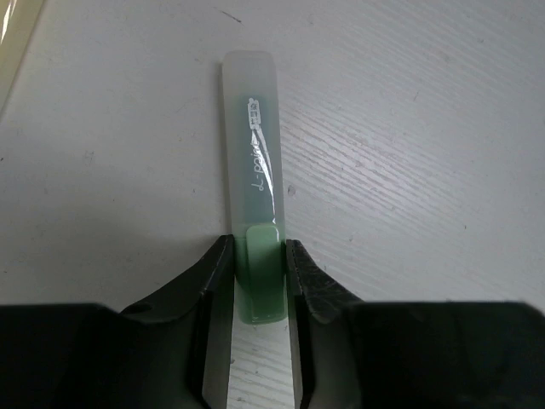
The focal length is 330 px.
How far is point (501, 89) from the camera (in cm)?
17.2
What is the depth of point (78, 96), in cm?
13.8
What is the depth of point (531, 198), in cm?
17.9
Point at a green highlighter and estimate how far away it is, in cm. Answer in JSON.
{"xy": [250, 95], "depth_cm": 14.4}
